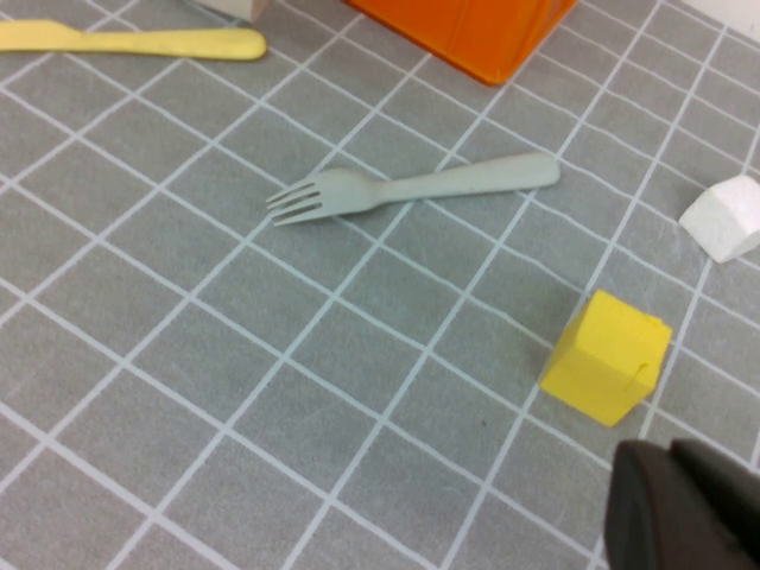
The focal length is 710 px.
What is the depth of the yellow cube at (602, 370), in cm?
30.1
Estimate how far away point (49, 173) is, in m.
0.32
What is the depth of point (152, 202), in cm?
32.5
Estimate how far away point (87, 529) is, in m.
0.25
